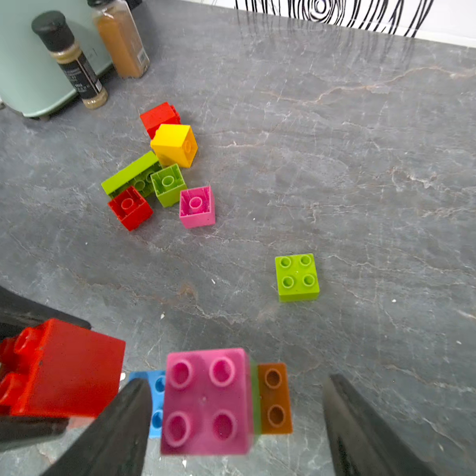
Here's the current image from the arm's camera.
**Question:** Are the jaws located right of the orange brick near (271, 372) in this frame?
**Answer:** no

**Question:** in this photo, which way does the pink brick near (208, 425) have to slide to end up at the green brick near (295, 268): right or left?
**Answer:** right

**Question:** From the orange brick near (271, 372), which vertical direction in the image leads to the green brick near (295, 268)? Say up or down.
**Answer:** up

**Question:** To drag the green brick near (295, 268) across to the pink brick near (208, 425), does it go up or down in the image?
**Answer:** down

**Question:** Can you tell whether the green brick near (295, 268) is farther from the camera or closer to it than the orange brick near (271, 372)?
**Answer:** farther

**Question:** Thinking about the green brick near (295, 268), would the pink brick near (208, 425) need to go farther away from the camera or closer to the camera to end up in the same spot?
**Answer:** farther

